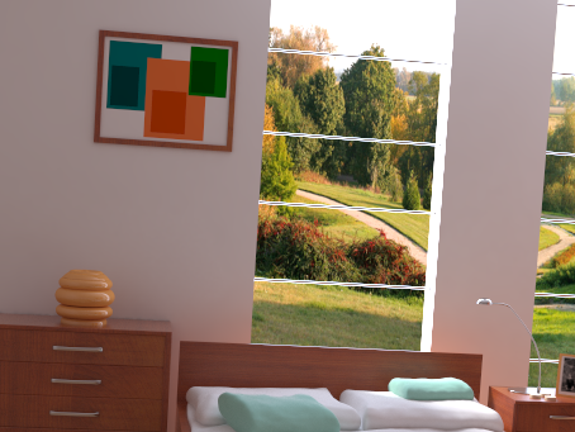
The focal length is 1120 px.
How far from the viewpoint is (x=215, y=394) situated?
465 cm

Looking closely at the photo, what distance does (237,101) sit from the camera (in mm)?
5347

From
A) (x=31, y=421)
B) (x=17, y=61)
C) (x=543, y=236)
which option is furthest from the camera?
(x=543, y=236)

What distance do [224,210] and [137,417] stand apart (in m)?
1.07

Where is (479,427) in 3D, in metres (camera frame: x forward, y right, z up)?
(4.68, 0.81, -0.89)

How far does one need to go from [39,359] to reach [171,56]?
1530 mm

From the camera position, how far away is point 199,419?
14.8 feet

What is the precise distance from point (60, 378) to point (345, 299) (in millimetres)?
3029

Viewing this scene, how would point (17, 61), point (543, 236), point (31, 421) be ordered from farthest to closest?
point (543, 236) > point (17, 61) > point (31, 421)

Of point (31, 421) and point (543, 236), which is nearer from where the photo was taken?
point (31, 421)

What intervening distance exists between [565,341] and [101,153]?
3.72m

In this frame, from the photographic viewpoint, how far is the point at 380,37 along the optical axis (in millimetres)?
7547

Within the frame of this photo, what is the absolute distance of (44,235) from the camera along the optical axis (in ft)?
17.2

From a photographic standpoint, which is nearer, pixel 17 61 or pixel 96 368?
pixel 96 368

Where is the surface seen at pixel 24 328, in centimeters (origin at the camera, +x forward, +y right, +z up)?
(484, -113, -49)

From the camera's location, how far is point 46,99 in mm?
5235

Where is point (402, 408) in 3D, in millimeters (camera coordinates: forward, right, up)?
(4683, 482, -810)

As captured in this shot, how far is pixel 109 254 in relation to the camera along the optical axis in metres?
5.29

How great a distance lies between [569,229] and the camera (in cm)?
752

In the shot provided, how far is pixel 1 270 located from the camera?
206 inches

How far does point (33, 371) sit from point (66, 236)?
71cm

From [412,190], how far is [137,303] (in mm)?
2809

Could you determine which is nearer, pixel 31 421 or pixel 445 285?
pixel 31 421
